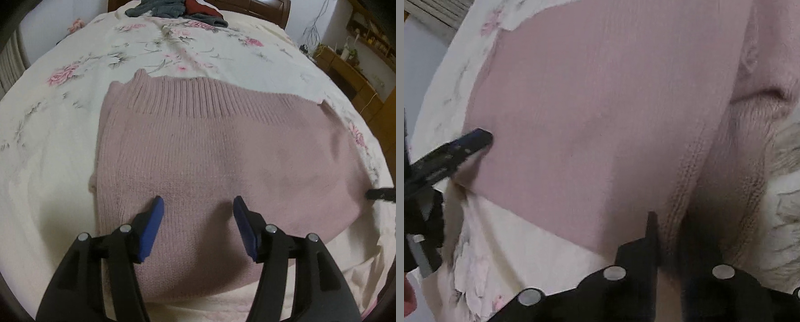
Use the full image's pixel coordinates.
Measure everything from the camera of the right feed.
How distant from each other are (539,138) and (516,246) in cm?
10.7

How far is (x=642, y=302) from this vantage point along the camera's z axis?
74 millimetres

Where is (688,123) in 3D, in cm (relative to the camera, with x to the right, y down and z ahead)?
(4.9, -2.1, 15.0)

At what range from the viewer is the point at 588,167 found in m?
0.21

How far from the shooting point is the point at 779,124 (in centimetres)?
11.8

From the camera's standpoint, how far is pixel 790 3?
121 mm

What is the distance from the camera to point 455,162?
0.29m

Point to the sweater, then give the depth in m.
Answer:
(599, 93), 0.216 m

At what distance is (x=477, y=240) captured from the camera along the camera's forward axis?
0.31 meters

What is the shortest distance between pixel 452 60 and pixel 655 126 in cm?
83.3

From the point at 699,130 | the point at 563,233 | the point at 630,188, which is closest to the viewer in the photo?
the point at 699,130

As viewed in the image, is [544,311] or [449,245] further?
[449,245]

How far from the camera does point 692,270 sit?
80 mm

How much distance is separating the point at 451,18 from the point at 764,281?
1598mm

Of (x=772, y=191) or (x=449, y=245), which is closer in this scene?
(x=772, y=191)

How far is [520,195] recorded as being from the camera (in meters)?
0.27

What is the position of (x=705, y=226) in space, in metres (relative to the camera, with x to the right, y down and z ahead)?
(0.050, 0.033, 0.128)
